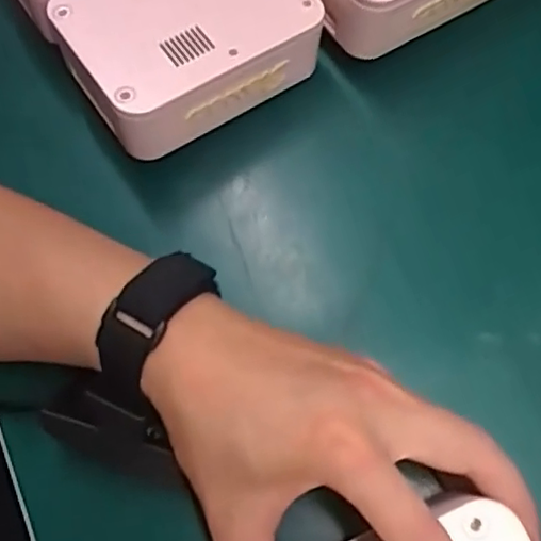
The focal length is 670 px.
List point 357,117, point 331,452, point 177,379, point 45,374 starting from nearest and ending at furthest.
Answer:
point 331,452 → point 177,379 → point 45,374 → point 357,117

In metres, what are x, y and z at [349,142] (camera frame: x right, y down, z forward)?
(0.051, -0.083, 0.429)

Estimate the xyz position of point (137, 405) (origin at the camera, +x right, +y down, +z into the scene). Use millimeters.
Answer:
(-56, 57, 287)

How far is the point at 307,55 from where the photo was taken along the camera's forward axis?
0.36 meters

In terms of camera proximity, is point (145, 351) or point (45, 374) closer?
point (145, 351)

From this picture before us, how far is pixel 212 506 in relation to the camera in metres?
0.26

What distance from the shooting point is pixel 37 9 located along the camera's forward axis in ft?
1.22

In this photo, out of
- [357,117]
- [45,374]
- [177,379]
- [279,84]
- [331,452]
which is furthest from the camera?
[357,117]

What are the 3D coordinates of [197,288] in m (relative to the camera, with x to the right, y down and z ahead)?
(-0.032, 0.008, 0.295)

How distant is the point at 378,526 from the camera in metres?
0.24

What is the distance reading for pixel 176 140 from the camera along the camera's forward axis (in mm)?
355

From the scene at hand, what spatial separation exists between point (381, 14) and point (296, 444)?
0.731 ft

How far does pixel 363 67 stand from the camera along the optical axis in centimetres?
39.0

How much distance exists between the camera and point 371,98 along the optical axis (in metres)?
0.41

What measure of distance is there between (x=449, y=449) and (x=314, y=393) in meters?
0.06

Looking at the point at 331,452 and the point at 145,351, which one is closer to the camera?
the point at 331,452

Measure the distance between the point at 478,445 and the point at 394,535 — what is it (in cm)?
5.1

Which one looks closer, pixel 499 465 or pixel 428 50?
pixel 499 465

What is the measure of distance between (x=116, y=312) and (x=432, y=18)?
0.784 ft

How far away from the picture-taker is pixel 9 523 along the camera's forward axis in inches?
16.96

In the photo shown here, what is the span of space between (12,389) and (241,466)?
14.2 centimetres

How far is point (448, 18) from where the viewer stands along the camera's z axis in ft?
1.24

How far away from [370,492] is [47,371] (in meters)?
0.17
